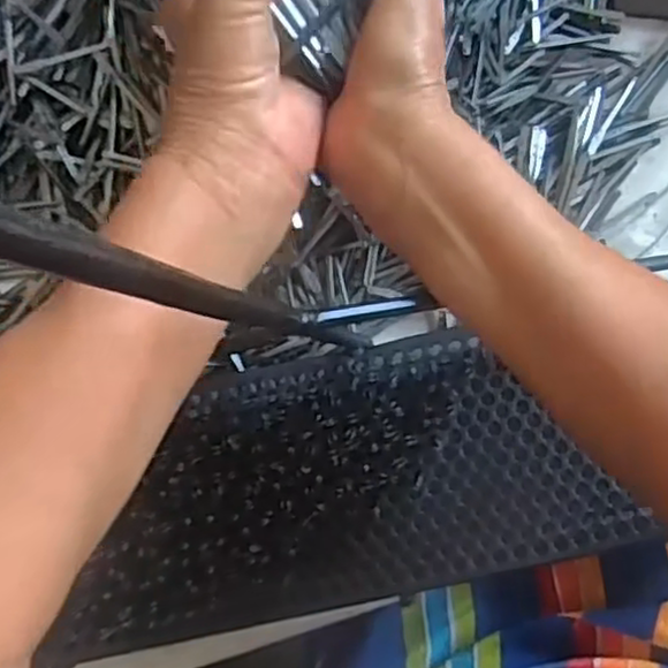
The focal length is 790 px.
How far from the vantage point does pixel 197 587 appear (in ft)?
1.51

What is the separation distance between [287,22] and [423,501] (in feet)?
0.87

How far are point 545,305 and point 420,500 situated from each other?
0.19m

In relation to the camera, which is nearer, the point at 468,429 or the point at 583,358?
the point at 583,358

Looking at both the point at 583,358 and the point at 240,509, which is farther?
the point at 240,509

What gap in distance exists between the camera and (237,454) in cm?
46.2

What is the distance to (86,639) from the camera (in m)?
0.47

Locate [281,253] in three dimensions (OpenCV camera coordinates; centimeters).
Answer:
(-3.0, -5.2, 52.0)

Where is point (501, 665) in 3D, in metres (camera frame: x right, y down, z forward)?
(0.114, 0.221, 0.521)

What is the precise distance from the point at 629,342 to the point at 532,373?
0.151 feet

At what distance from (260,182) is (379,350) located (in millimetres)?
168

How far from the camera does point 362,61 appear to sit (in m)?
0.34

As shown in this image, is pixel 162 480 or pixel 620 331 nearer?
pixel 620 331

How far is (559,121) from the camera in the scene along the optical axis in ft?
1.66

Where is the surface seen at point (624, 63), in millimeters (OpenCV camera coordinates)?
(200, -186, 507)

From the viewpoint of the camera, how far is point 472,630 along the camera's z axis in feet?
1.82

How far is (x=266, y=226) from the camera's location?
33.6 centimetres

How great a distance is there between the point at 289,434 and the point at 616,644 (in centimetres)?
25.3

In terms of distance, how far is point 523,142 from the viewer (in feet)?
1.66

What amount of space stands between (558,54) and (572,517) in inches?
12.12

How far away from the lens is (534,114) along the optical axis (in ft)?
1.67
